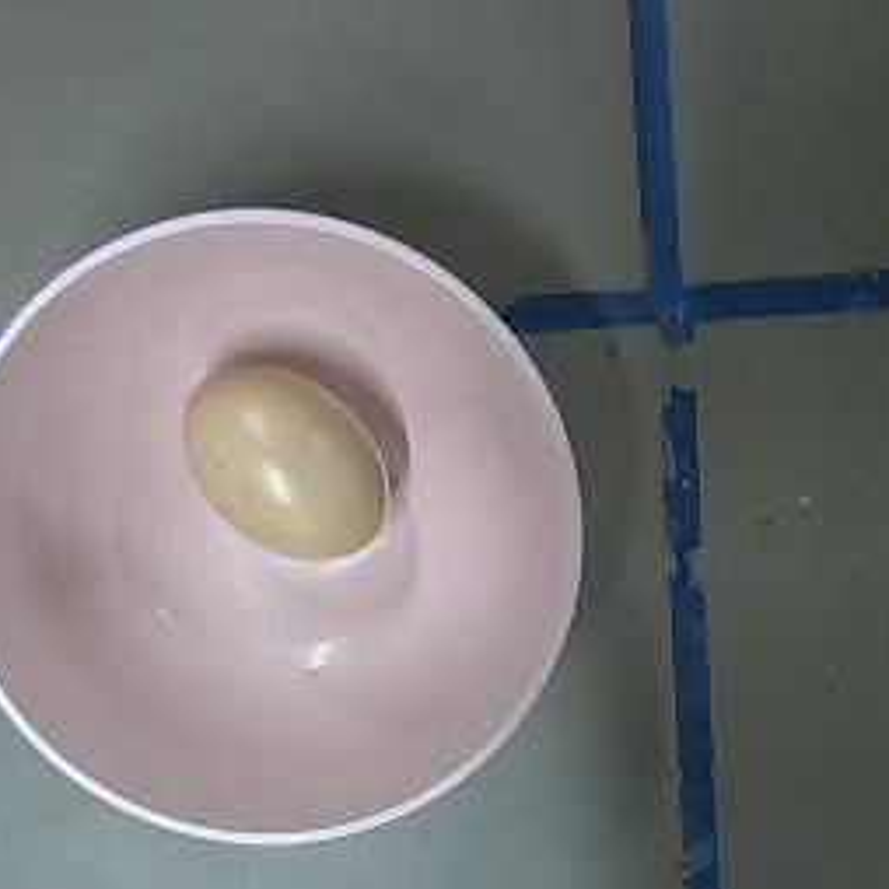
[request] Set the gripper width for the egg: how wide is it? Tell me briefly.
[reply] The egg: about 2.2 inches.
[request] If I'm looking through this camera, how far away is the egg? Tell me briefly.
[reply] The depth is 15.8 inches.
